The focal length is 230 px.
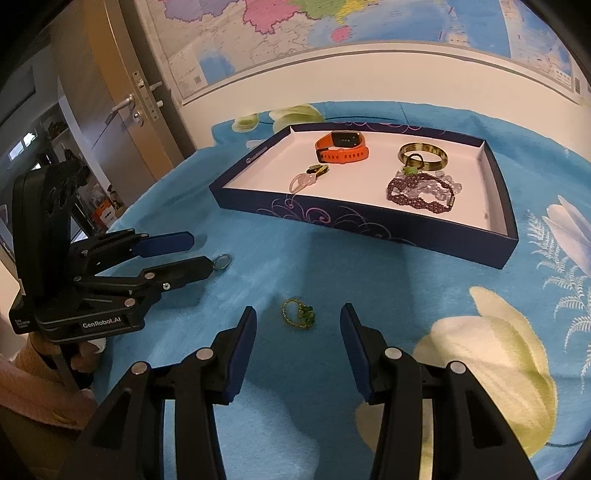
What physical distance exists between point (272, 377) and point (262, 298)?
2.31 inches

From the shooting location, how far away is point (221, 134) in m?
0.50

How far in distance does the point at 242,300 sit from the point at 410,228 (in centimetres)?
13.2

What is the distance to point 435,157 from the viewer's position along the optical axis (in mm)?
221

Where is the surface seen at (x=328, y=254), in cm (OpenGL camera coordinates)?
(2.4, 0.1, -17.1)

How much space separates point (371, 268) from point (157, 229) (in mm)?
284

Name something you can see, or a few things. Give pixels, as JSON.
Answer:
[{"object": "gold green-stone ring", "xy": [300, 318]}]

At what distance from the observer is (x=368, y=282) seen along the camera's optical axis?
0.477 feet

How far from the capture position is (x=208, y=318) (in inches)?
6.26

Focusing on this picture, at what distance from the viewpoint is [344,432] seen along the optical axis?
0.09 m

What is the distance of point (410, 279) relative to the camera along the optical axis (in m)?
0.14

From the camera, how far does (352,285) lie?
0.483 feet

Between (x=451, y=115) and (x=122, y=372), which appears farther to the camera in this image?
(x=451, y=115)

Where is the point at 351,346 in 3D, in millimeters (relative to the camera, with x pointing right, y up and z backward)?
(24, -40, -92)

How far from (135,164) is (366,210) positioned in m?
0.83

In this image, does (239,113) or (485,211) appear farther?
(239,113)

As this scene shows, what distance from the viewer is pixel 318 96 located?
346 mm

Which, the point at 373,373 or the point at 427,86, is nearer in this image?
the point at 373,373
